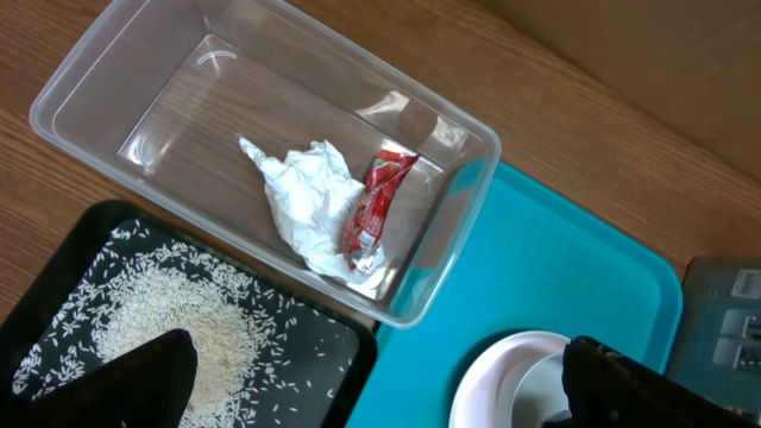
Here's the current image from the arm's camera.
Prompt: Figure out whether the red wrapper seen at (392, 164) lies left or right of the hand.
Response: right

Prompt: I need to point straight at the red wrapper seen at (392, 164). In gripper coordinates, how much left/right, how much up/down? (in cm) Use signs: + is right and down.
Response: (1.0, 5.4)

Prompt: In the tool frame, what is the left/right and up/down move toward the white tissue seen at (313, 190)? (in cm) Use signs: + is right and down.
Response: (-6.2, 6.0)

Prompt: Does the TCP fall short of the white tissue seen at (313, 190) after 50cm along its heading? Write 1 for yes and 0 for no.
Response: 0

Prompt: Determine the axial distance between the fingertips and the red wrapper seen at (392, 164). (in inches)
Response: 11.9

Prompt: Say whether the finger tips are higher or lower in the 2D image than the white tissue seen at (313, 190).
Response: lower

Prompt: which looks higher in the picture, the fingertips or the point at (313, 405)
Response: the fingertips

